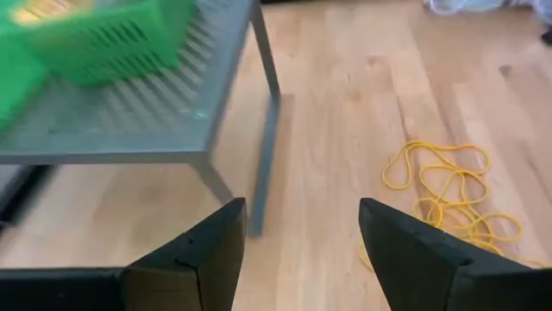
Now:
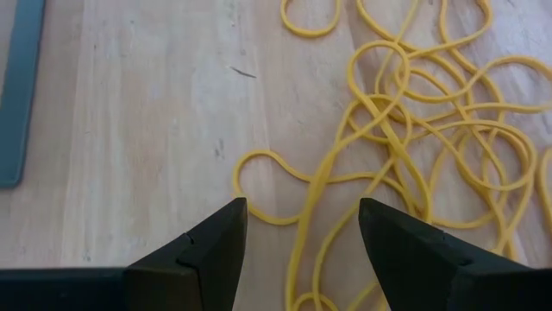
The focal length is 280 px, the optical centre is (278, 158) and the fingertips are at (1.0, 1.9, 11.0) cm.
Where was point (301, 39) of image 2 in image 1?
[391, 190]
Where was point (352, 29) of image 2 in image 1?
[417, 189]
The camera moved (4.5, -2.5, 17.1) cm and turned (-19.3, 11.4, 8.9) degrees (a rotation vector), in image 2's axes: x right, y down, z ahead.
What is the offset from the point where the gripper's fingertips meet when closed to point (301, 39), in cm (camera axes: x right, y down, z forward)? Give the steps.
Match in image 1: (391, 190)
Lens distortion: small
With the camera's turn undone = (391, 190) rotated by (19.3, -11.4, -8.9) degrees = (328, 82)
Parallax in y = 82 - 39 = 43 px
Pixels from centre = 82 - 158 = -76 px
Depth = (focal length * move down - pixels from centre * move ahead) / parallax = (280 * (-2.5) - (-76) * 17.1) / 43 = (-700 - (-1299.6)) / 43 = 599.6 / 43 = 13.9 cm
Right of the camera = (x - centre x) * depth / focal length = (301 - 278) * 13.9 / 280 = 1.1 cm
Down from the camera = (y - centre y) * depth / focal length = (39 - 158) * 13.9 / 280 = -5.9 cm
Offset = (right, down, depth) - fingertips = (1.1, -5.9, 13.9) - (1.0, 1.9, 11.0) = (0.1, -7.8, 2.9) cm
Between the fingers? no
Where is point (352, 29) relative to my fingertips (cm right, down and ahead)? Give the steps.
Match in image 1: (417, 189)
Lens distortion: small
With the camera's turn undone = (417, 189) rotated by (19.3, -11.4, -8.9) degrees = (352, 78)
Parallax in y = 78 - 29 = 49 px
Pixels from centre = 78 - 158 = -80 px
Depth = (focal length * move down - pixels from centre * move ahead) / parallax = (280 * (-2.5) - (-80) * 17.1) / 49 = (-700 - (-1368)) / 49 = 668 / 49 = 13.6 cm
Right of the camera = (x - centre x) * depth / focal length = (352 - 278) * 13.6 / 280 = 3.6 cm
Down from the camera = (y - centre y) * depth / focal length = (29 - 158) * 13.6 / 280 = -6.3 cm
Offset = (right, down, depth) - fingertips = (3.6, -6.3, 13.6) - (1.0, 1.9, 11.0) = (2.6, -8.2, 2.6) cm
Between the fingers? no
